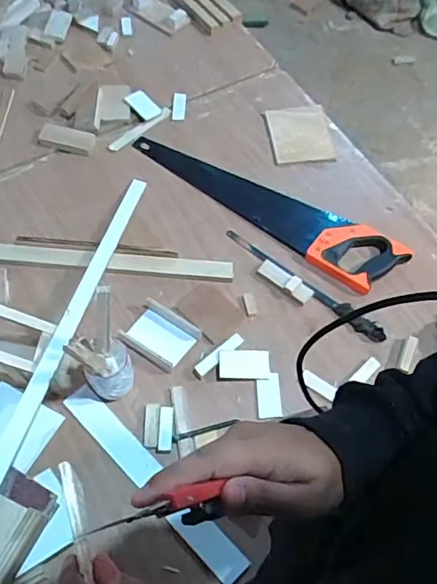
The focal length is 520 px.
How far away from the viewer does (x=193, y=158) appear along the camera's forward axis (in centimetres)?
99.4

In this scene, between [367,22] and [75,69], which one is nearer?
[75,69]

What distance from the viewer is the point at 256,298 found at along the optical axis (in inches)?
33.03

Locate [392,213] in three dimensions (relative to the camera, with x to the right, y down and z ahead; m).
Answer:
(0.311, -0.135, 0.961)

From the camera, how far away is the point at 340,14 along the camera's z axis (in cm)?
254.2

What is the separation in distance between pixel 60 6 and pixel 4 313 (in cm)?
80.3

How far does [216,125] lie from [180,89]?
0.136m

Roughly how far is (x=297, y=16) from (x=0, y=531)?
2533mm

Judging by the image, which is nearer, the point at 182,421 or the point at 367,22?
the point at 182,421

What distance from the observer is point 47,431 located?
0.690 meters

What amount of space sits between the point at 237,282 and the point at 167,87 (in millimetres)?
486

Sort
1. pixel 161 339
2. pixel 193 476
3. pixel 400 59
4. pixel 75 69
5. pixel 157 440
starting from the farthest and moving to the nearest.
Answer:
1. pixel 400 59
2. pixel 75 69
3. pixel 161 339
4. pixel 157 440
5. pixel 193 476

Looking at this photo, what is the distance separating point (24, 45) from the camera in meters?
1.138

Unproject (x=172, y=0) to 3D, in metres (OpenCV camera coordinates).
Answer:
(-0.103, -0.622, 1.223)

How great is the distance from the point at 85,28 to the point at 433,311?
914 mm

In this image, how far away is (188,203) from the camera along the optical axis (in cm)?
93.7

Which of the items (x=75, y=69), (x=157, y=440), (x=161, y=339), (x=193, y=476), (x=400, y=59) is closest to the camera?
(x=193, y=476)

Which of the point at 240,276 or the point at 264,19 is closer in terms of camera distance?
the point at 240,276

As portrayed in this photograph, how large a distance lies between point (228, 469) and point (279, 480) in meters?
0.035

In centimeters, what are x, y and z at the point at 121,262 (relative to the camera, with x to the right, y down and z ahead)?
(-15.7, -4.4, 85.1)

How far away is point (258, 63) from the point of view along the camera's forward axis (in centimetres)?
113.4

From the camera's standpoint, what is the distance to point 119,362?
72.1 centimetres

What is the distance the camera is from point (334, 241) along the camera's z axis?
2.928ft
